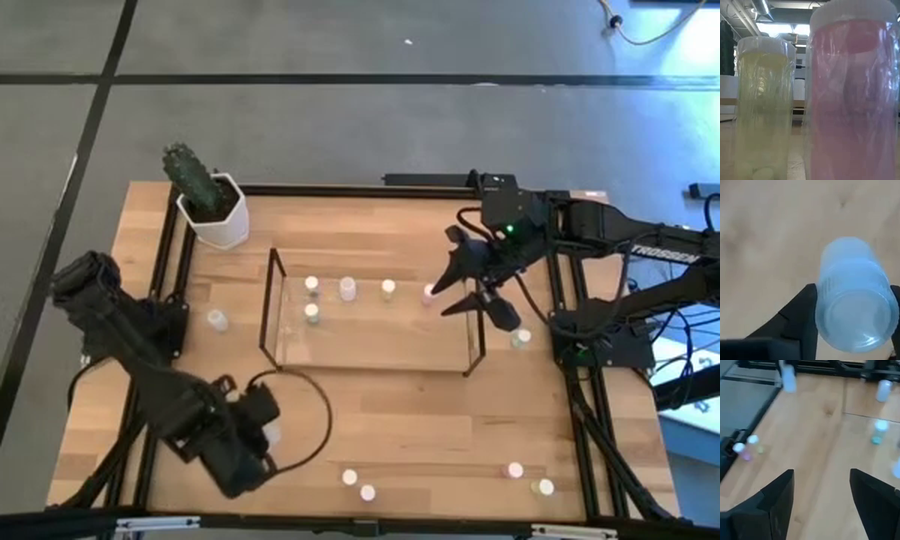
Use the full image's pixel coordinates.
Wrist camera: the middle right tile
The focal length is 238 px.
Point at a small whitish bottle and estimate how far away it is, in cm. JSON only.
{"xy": [853, 304], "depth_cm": 8.4}
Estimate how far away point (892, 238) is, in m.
0.27
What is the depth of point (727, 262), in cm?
24.5
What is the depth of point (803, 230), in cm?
25.2
